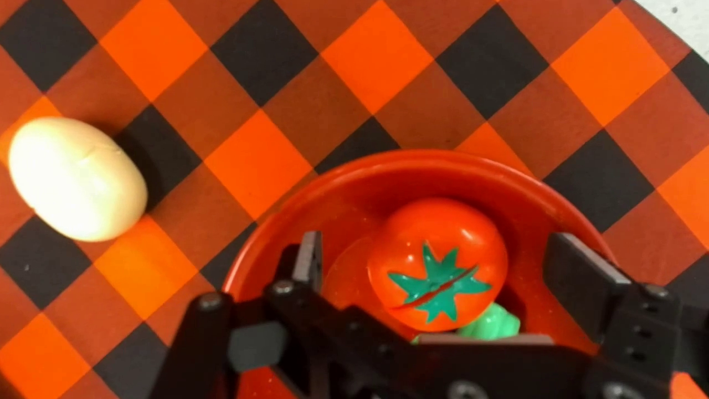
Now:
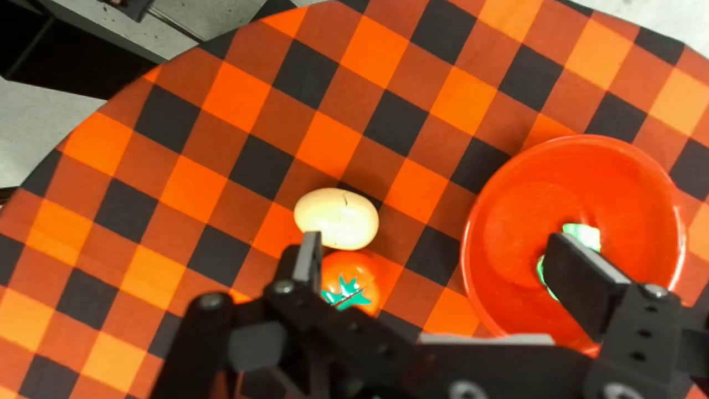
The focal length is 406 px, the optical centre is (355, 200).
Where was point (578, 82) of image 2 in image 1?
[562, 98]
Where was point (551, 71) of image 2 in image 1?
[527, 64]
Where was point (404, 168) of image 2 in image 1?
[252, 123]
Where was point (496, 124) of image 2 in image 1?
[413, 112]
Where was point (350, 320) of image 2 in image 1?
on the gripper
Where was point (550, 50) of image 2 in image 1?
[537, 30]
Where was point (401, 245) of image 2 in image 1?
[204, 238]
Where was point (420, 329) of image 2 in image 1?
hidden
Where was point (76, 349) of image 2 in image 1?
out of view
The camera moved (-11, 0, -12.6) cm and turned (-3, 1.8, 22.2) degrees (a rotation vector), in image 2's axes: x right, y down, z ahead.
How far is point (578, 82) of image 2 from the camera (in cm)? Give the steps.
In image 1: (562, 98)
Lens distortion: small
With the camera's turn undone = (562, 98) rotated by (3, -1.8, -22.2) degrees = (492, 8)
Shift in x = 492 - 578 = -86 px
Pixels from centre = 492 - 355 = 137 px
Depth = (focal length * move right - pixels from centre * move ahead) / shift = (406 * (-11) - 137 * (-12.6)) / (-86) = (-4466 - (-1726.2)) / (-86) = -2739.8 / (-86) = 31.9 cm
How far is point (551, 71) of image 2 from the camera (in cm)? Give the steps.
In image 1: (527, 64)
Lens distortion: small
With the camera's turn undone = (527, 64) rotated by (3, -1.8, -22.2) degrees = (448, -12)
Shift in x = 448 - 551 = -103 px
Pixels from centre = 448 - 355 = 93 px
Depth = (focal length * move right - pixels from centre * move ahead) / shift = (406 * (-11) - 93 * (-12.6)) / (-103) = (-4466 - (-1171.8)) / (-103) = -3294.2 / (-103) = 32.0 cm
